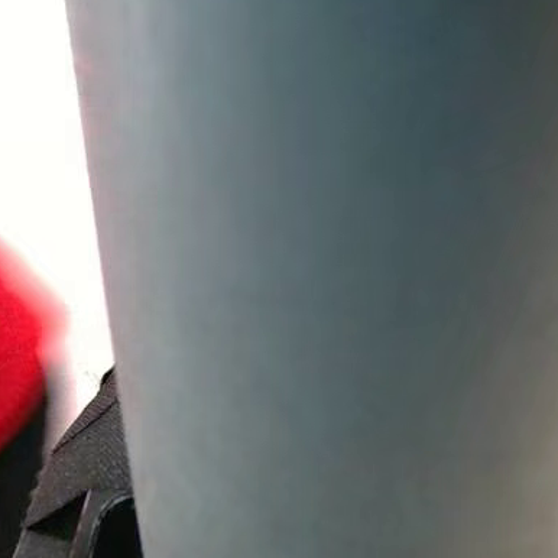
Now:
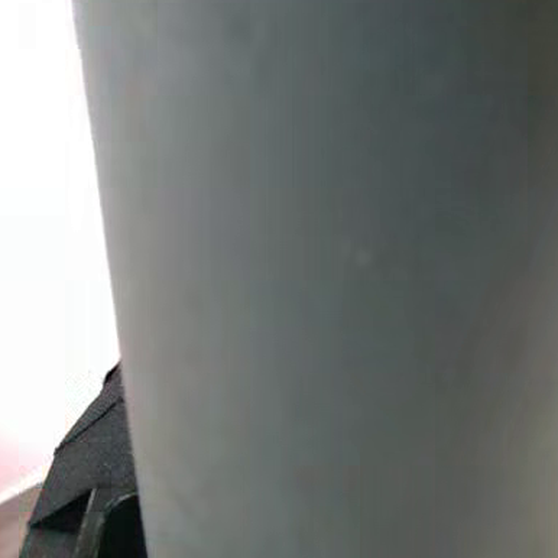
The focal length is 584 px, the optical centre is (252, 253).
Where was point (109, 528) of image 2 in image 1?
on the gripper
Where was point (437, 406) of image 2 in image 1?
out of view
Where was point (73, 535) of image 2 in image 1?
on the gripper
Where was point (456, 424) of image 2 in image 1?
out of view
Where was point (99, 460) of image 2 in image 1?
on the gripper
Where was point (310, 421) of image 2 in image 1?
out of view
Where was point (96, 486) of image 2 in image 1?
on the gripper
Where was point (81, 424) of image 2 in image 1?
on the gripper
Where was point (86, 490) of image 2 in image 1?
on the gripper
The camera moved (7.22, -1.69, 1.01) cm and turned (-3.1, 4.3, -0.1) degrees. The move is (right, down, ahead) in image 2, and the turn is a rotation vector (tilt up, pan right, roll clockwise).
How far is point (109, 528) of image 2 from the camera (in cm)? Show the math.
Match in image 1: it moves with the camera, so can't triangulate
Depth by eye ≈ 6.3 cm
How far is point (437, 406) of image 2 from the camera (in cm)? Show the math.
Match in image 1: out of view, so can't triangulate
Depth by eye ≈ 4.7 cm
